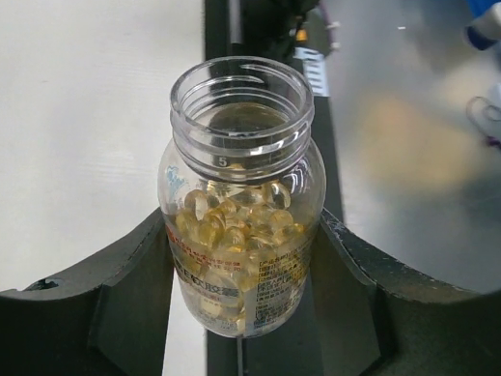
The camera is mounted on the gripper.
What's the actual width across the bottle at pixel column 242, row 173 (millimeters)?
around 51 mm
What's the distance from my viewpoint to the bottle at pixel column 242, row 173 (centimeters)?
around 10 cm
